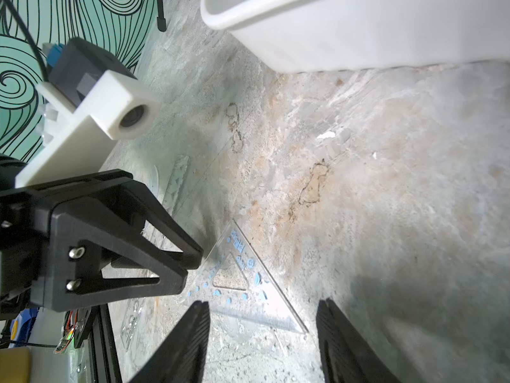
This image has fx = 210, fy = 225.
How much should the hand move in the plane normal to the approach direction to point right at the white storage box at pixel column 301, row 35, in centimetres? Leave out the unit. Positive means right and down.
[2.0, -10.4]
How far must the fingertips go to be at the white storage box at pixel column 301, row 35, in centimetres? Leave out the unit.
12.6
